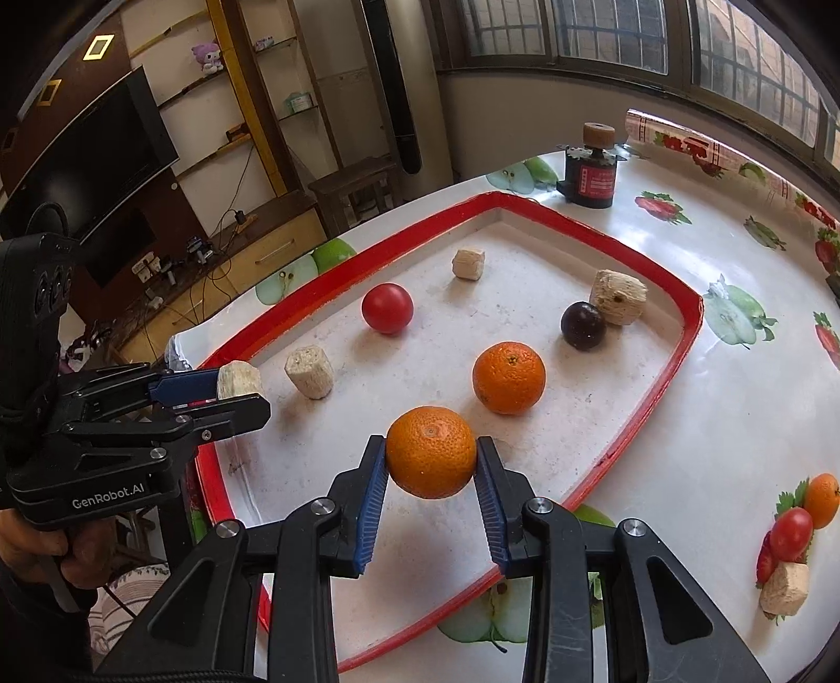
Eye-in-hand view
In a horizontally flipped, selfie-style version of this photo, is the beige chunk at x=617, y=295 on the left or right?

left

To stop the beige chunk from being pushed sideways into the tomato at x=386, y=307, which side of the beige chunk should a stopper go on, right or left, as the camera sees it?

left

